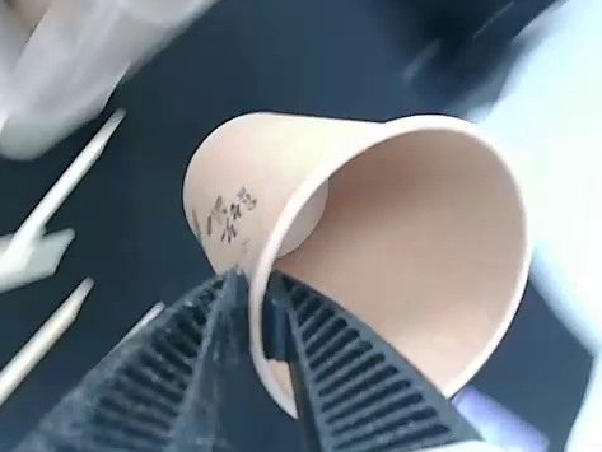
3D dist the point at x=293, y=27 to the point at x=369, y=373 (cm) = 36
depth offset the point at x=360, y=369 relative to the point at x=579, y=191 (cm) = -62
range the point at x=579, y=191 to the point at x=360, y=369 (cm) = 71
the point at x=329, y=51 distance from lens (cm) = 43
